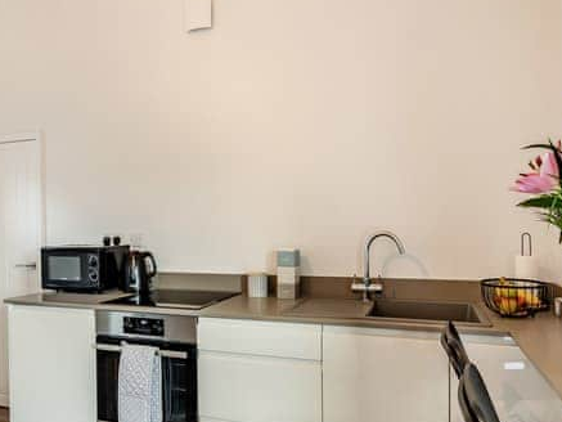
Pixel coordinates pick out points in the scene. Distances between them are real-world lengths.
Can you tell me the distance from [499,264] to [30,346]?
8.11 ft

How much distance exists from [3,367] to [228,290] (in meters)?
1.93

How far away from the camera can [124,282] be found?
2.67m

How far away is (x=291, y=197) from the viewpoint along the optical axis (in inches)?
97.9

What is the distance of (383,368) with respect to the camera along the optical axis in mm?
1748

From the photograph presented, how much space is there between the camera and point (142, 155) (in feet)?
9.25

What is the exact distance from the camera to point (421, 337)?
1.72 m

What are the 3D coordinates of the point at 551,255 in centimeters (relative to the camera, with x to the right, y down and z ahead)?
(125, 21, 205)

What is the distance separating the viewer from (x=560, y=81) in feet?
6.73

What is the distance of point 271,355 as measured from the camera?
1.89m

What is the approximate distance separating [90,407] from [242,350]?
92 cm

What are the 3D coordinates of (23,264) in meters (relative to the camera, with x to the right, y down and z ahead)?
(-1.85, 0.39, 3.10)

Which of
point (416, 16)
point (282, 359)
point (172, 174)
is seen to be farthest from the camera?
point (172, 174)

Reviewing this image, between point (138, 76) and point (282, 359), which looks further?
point (138, 76)

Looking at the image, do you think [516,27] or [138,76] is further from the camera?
[138,76]

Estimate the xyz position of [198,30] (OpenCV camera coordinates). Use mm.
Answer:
(-496, -1077, 2691)

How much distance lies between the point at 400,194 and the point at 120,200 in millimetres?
1763

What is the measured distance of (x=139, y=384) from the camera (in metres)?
1.98

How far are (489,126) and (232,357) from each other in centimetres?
165

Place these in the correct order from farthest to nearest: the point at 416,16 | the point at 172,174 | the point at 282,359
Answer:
the point at 172,174, the point at 416,16, the point at 282,359

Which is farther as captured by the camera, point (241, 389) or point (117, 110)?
point (117, 110)

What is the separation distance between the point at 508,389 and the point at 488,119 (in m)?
1.26

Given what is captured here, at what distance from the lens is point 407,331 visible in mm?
1739
